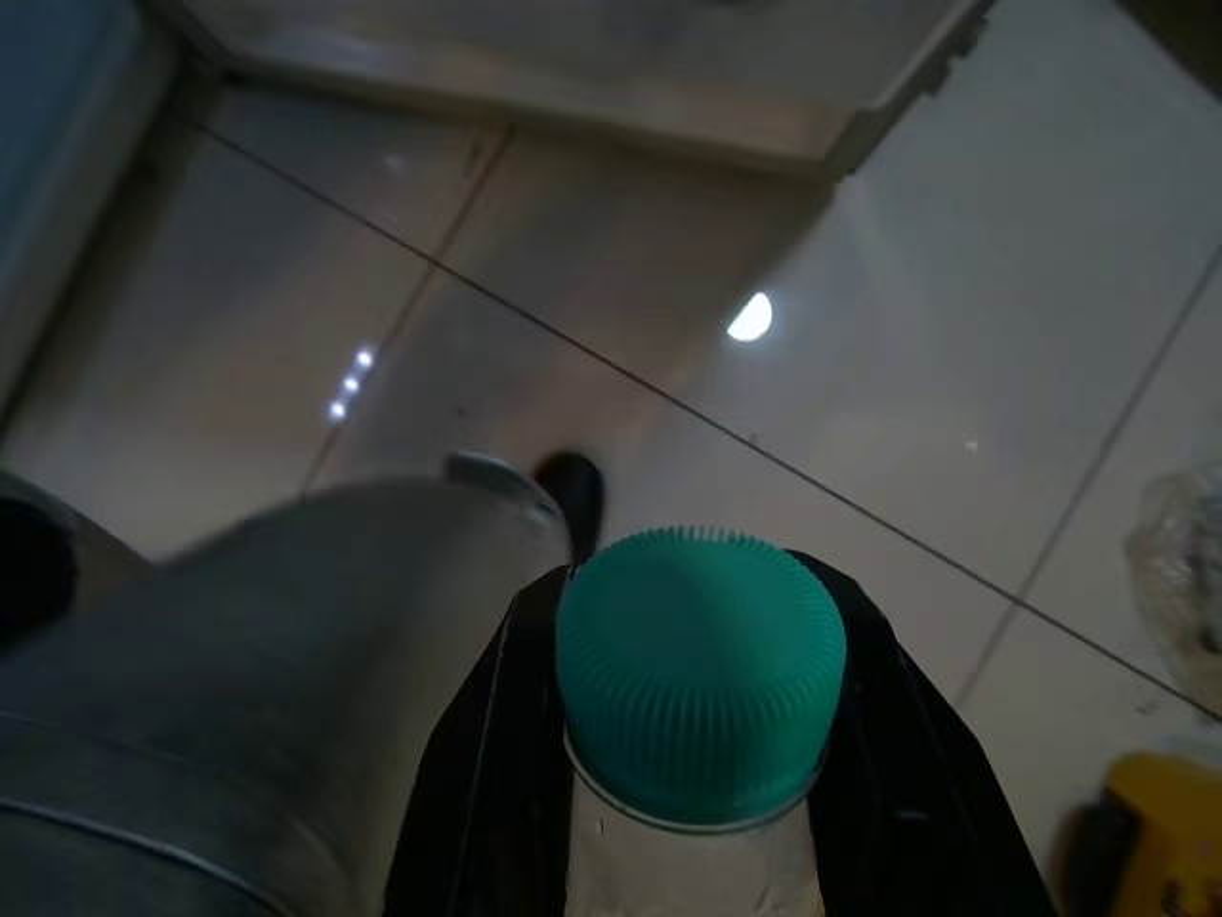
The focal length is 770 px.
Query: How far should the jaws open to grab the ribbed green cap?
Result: Best guess: 2.7 centimeters.
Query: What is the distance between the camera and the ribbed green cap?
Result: The camera is 7.3 centimeters from the ribbed green cap.
